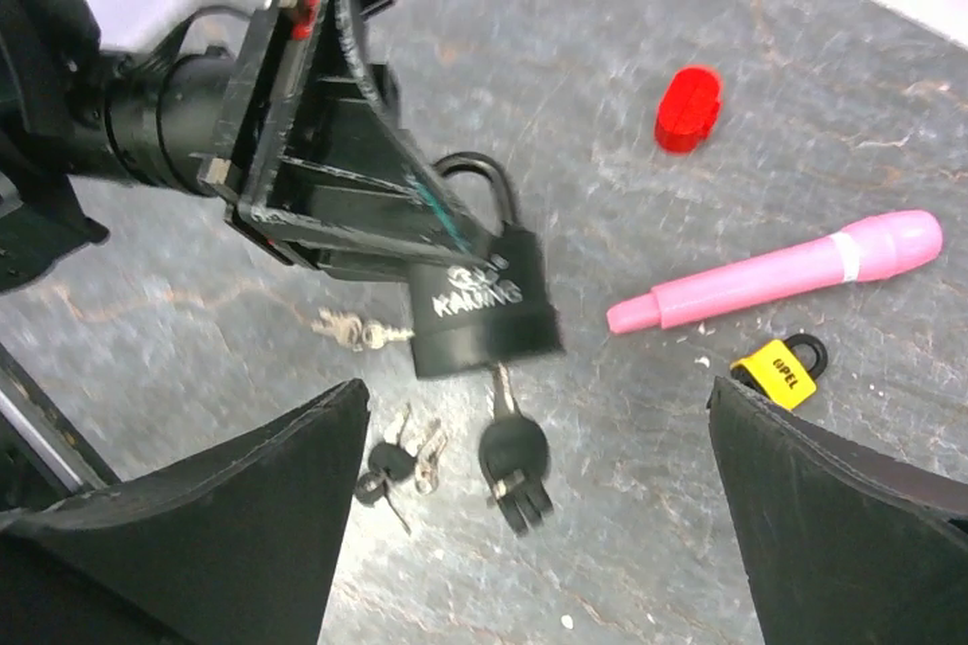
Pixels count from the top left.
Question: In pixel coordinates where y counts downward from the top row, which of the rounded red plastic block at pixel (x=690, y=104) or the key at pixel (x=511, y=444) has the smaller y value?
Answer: the rounded red plastic block

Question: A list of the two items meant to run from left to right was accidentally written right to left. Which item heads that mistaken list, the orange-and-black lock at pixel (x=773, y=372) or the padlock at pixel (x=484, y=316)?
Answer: the orange-and-black lock

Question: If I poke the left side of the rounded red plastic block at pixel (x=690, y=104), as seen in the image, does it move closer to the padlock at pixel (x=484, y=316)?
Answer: no

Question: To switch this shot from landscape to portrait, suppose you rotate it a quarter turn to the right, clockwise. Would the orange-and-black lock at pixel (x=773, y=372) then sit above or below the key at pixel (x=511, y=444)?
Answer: below

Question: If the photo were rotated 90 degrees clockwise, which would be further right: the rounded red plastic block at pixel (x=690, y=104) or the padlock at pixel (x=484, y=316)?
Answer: the rounded red plastic block

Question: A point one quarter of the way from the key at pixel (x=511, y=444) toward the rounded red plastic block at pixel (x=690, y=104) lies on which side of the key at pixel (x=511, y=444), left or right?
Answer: right

